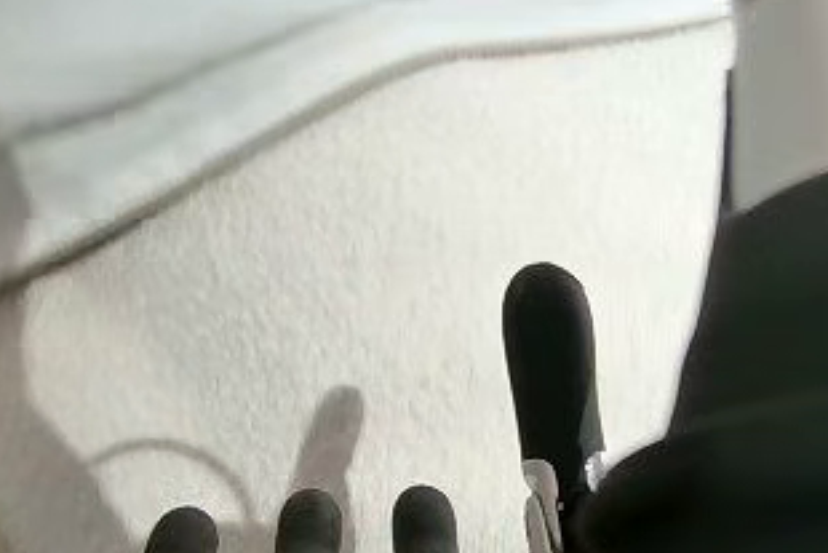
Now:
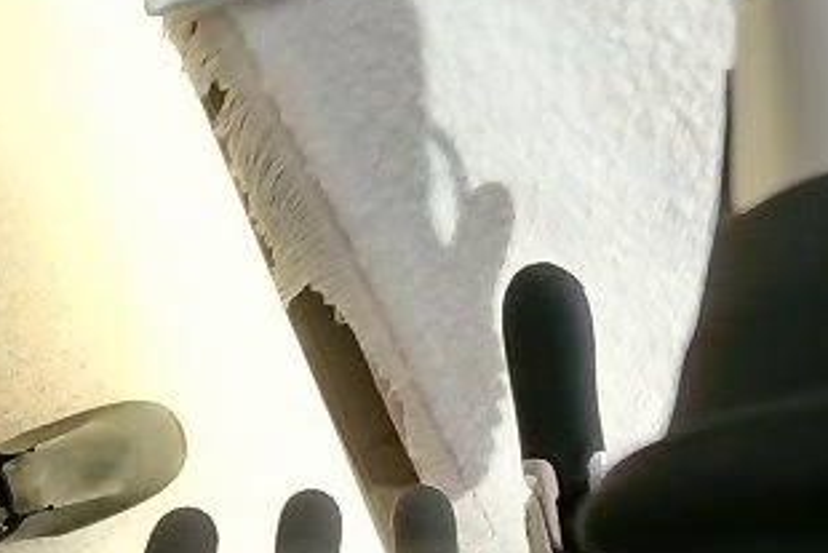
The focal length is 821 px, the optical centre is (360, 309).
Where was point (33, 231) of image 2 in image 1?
out of view
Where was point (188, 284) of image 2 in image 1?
out of view
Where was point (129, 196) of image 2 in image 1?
out of view
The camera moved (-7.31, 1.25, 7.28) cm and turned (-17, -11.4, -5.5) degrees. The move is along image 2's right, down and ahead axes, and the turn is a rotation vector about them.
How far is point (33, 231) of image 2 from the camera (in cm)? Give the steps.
Same point in image 1: out of view, so can't triangulate
Estimated depth ≈ 54.1 cm
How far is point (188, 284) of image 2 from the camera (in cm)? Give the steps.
Same point in image 1: out of view, so can't triangulate
Estimated depth ≈ 53.4 cm
